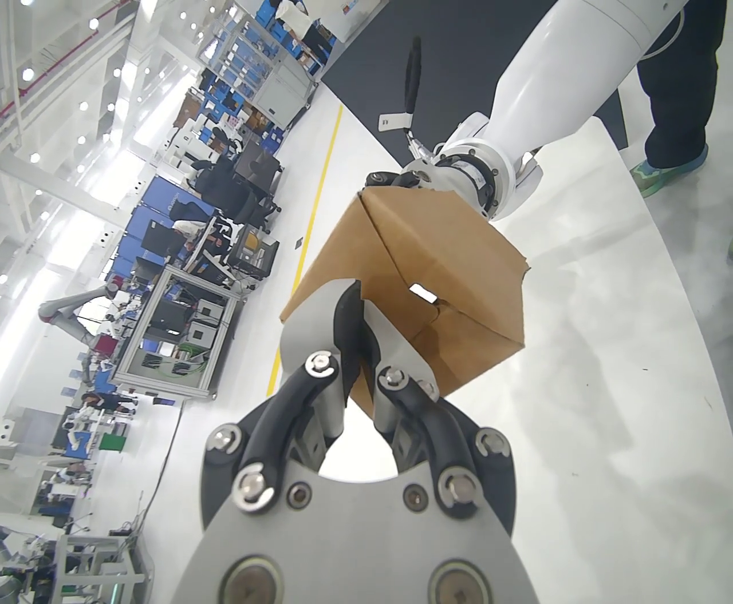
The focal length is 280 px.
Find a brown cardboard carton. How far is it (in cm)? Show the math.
Pixel: (395, 239)
Opposite edges: (329, 238), (522, 329)
Apparent size = √((522 − 329)² + (329 − 238)²) = 213 px
True size ≈ 8.8 cm
Distance = focal length × true size ÷ apparent size = 280 × 8.8 ÷ 213 = 11.6 cm
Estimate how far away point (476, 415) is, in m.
0.363
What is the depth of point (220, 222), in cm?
385.1
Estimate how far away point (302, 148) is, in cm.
421.2
